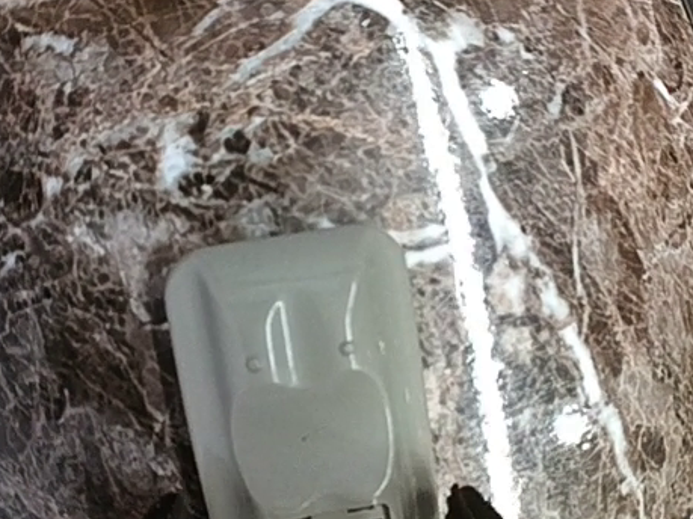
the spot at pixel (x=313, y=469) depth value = 9.3 cm.
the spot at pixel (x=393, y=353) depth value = 10.0 cm.
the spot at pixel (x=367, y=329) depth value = 9.7 cm.
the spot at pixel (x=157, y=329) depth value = 11.0 cm.
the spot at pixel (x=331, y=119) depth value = 11.8 cm.
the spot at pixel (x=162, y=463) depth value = 10.9 cm.
